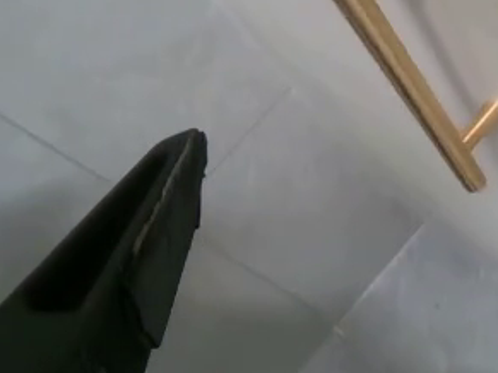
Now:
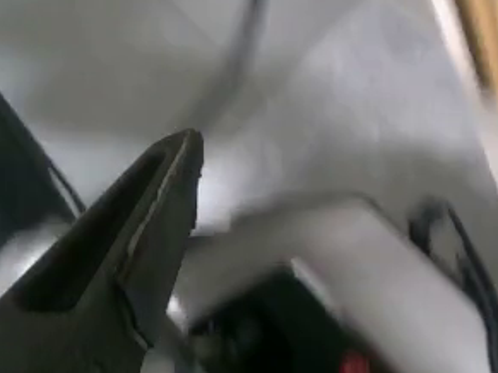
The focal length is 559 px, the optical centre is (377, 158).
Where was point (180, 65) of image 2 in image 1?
[246, 308]
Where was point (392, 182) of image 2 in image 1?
out of view
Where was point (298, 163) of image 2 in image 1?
out of view
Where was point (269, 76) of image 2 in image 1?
[334, 303]
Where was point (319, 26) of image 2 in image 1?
[380, 250]
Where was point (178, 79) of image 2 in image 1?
[245, 320]
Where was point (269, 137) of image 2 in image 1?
[336, 367]
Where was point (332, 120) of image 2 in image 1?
[398, 350]
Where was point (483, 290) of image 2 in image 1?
out of view
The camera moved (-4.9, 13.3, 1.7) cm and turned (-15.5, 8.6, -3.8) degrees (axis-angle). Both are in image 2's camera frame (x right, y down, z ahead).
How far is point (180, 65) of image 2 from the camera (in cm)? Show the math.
Same point in image 1: (246, 308)
Lens distortion: small
Without the rotation = (246, 308) rotated by (15.5, -8.6, 3.8) degrees = (154, 145)
Parallax in y = 145 − 65 = 80 px
Pixels from centre = 145 − 158 = -13 px
Depth = (focal length × move down − pixels from centre × move ahead) / parallax = (559 × 13.3 − (-13) × 1.7) / 80 = (7434.7 − (-22.1)) / 80 = 7456.8 / 80 = 93.2 cm
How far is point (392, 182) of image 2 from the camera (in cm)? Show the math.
Same point in image 1: out of view, so can't triangulate
Depth by eye ≈ 94.9 cm
